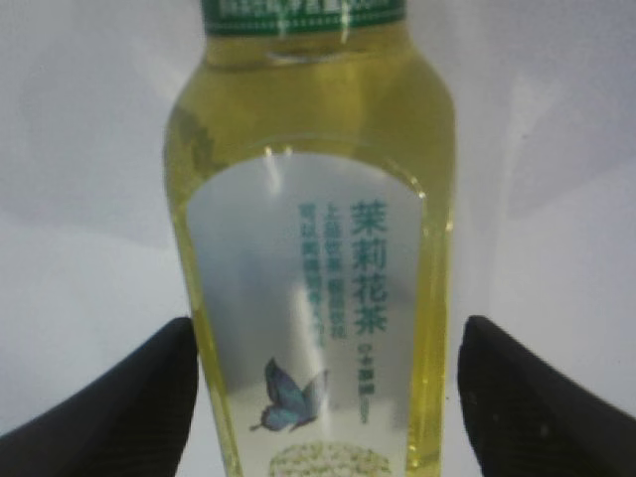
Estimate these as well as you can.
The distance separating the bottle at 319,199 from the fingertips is 5.2 cm.
